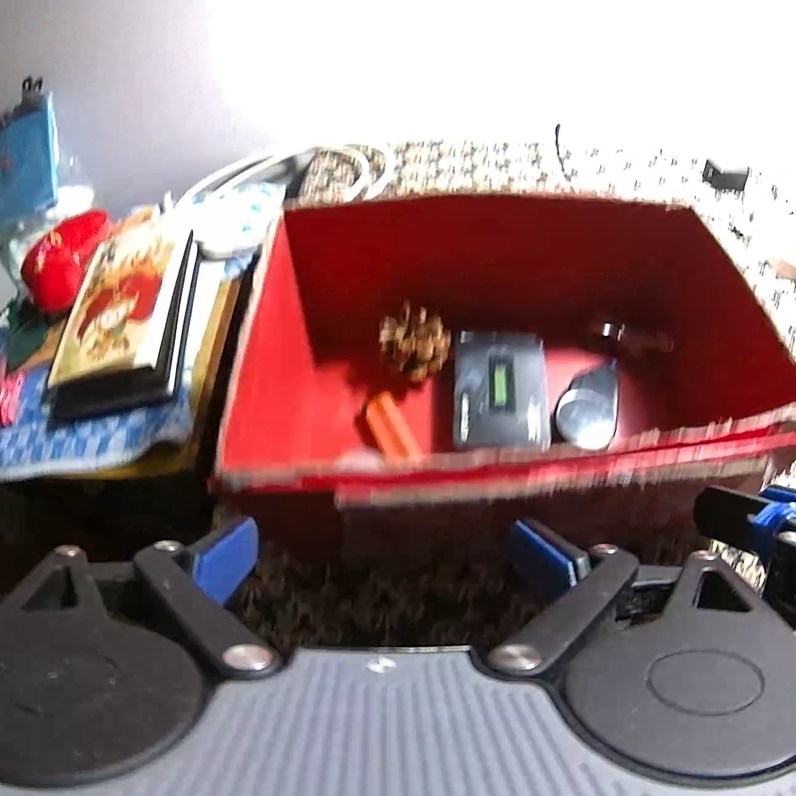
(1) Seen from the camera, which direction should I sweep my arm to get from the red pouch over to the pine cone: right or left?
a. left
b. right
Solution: b. right
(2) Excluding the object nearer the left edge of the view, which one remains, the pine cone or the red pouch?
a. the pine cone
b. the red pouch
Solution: a. the pine cone
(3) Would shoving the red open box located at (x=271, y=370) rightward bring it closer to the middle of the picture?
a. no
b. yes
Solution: b. yes
